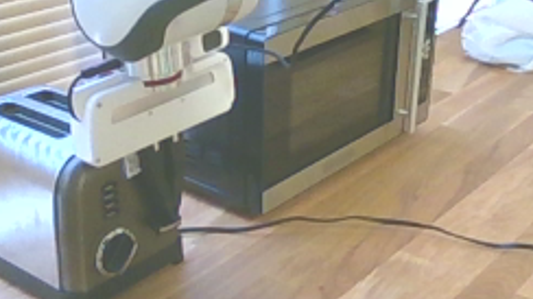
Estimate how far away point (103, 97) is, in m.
0.849
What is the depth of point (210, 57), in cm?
92.1
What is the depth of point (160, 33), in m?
0.721
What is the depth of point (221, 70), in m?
0.949
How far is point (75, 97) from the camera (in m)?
0.844
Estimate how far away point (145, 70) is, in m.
0.860
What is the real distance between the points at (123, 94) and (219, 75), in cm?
12.9
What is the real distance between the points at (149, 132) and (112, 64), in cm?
8.1
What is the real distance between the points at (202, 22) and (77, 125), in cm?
17.8
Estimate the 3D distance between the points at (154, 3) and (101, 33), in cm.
6.2
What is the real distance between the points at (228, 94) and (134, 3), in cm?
28.4
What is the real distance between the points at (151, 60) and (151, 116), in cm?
6.8
